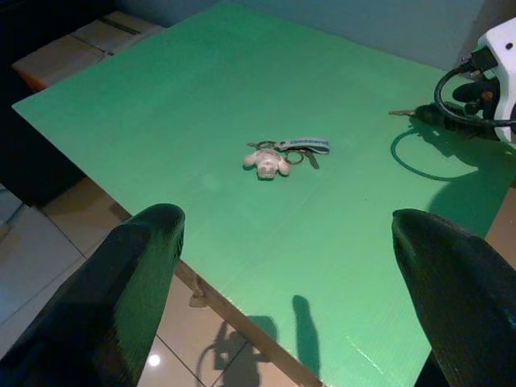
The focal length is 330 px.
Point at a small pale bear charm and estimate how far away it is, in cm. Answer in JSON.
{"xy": [269, 161], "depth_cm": 35.3}
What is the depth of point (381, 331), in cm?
26.5
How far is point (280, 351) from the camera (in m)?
0.27
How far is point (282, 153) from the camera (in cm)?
38.0
